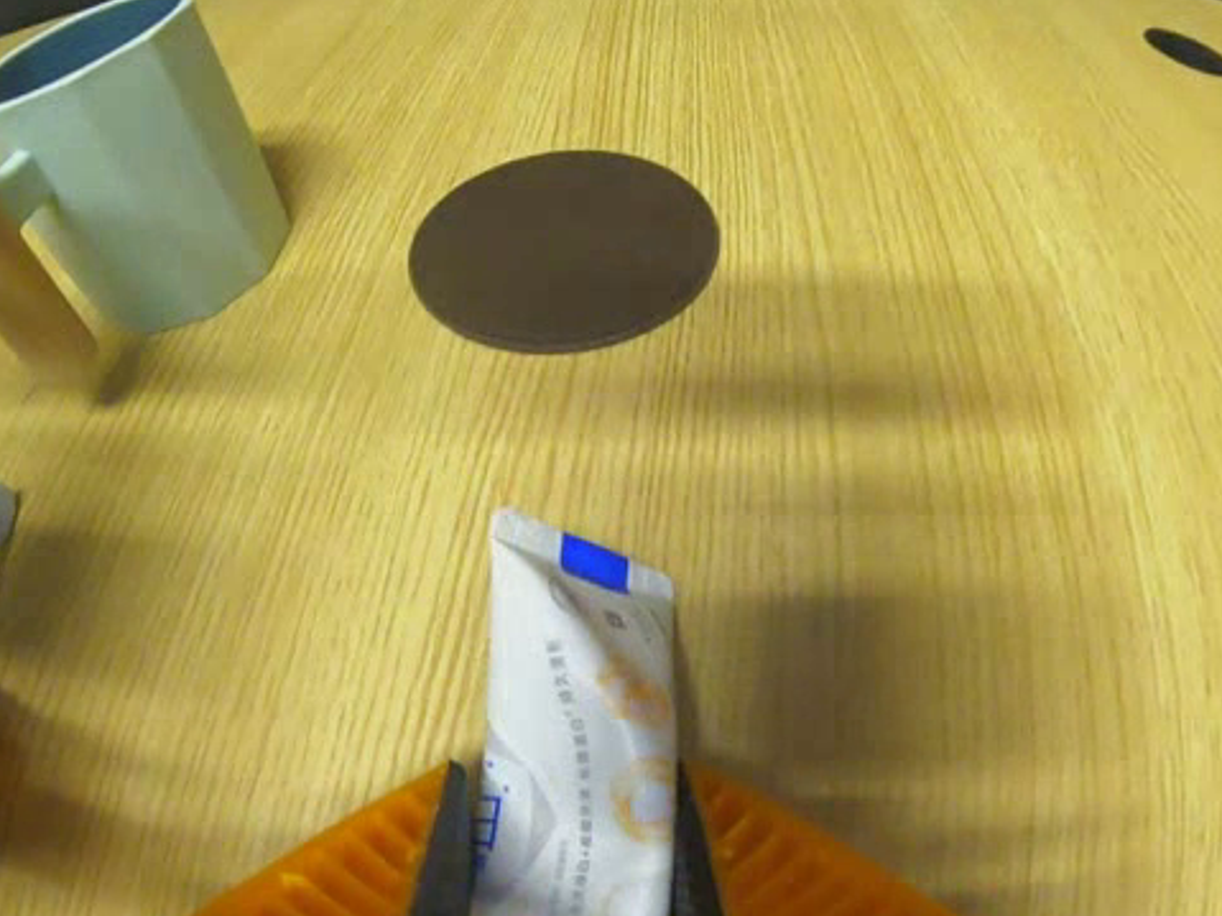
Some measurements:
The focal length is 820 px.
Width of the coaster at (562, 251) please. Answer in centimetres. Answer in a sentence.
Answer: The estimated width of the coaster at (562, 251) is 9.1 centimetres.
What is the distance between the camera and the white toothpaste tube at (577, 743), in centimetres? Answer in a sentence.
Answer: The distance from the camera to the white toothpaste tube at (577, 743) is 12.6 centimetres.
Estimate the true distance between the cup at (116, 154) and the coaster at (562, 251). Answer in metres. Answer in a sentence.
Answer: The real-world distance between the cup at (116, 154) and the coaster at (562, 251) is approximately 0.129 metres.
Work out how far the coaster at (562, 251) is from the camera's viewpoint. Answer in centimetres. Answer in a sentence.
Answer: The estimated depth of the coaster at (562, 251) from the camera is 22.9 centimetres.
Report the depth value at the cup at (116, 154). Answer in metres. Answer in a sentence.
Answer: In this image, the depth of the cup at (116, 154) is roughly 0.179 metres.
